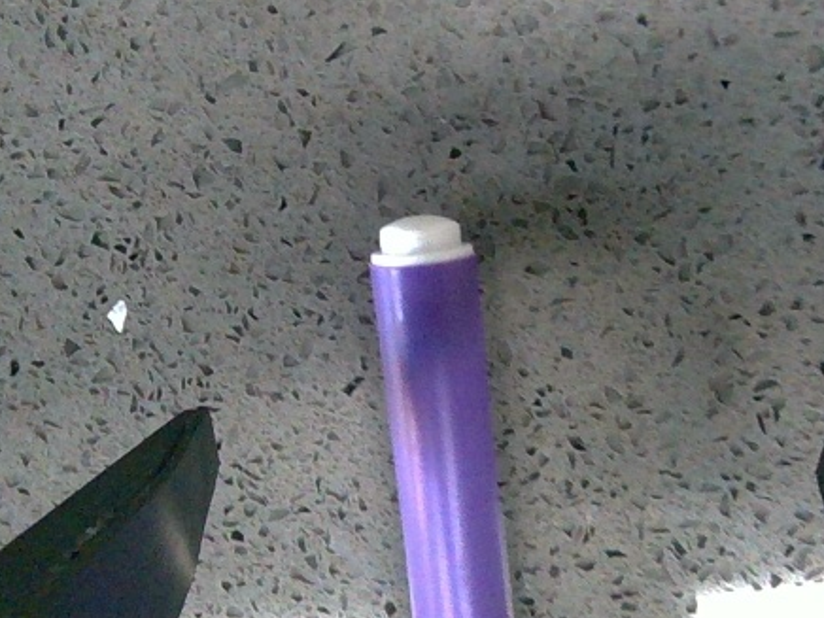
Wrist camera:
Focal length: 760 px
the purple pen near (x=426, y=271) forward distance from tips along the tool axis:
0.016 metres
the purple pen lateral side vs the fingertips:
left
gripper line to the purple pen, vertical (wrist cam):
0.017 metres up
